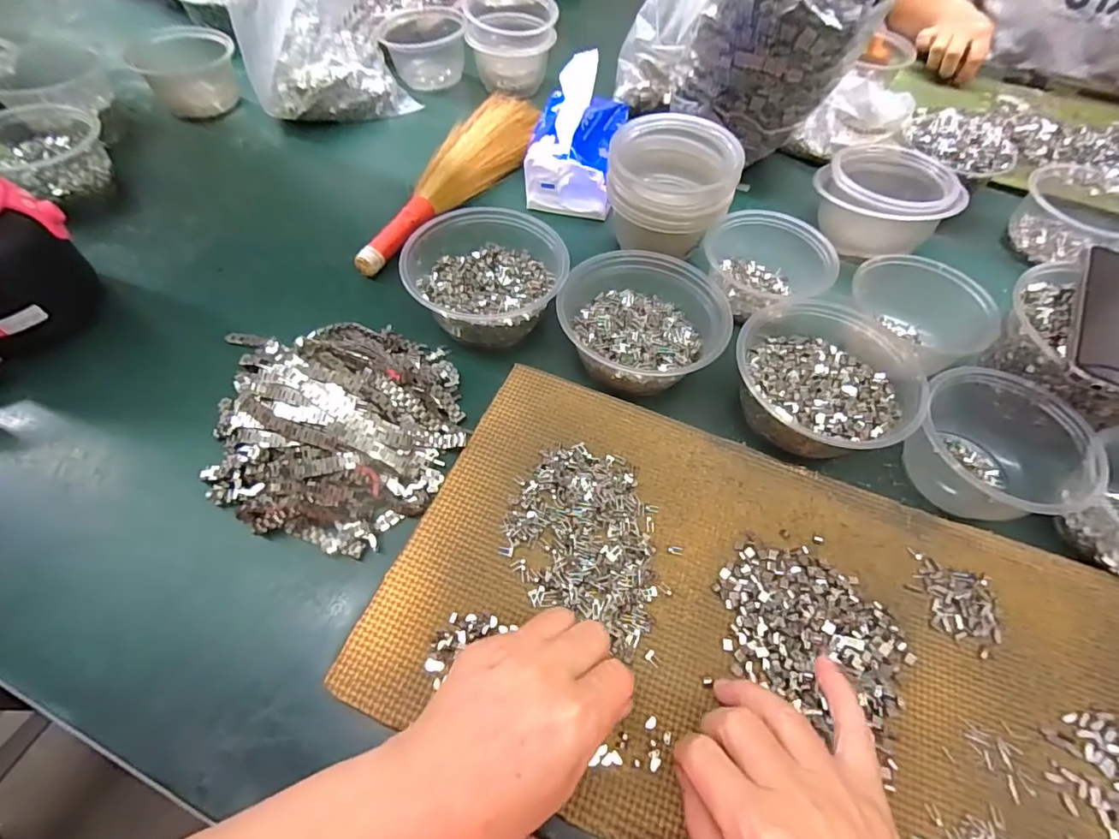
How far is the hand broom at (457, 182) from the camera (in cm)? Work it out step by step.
Edges: (354, 263), (536, 107)
Real size ≈ 25.7 cm
Apparent size = √((536 − 354)² + (263 − 107)²) = 240 px
Focal length ≈ 510 px
Depth = focal length × real size ÷ apparent size = 510 × 25.7 ÷ 240 = 54.6 cm
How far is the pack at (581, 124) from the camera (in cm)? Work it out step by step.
Edges: (597, 48), (561, 215)
Real size ≈ 18.3 cm
Apparent size = √((597 − 561)² + (215 − 48)²) = 171 px
Depth = focal length × real size ÷ apparent size = 510 × 18.3 ÷ 171 = 54.6 cm
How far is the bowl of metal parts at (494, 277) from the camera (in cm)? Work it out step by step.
Edges: (398, 268), (570, 268)
Real size ≈ 15.0 cm
Apparent size = 570 − 398 = 172 px
Depth = focal length × real size ÷ apparent size = 510 × 15.0 ÷ 172 = 44.5 cm
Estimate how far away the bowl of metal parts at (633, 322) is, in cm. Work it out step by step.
Edges: (558, 320), (733, 320)
Real size ≈ 14.6 cm
Apparent size = 733 − 558 = 175 px
Depth = focal length × real size ÷ apparent size = 510 × 14.6 ÷ 175 = 42.5 cm
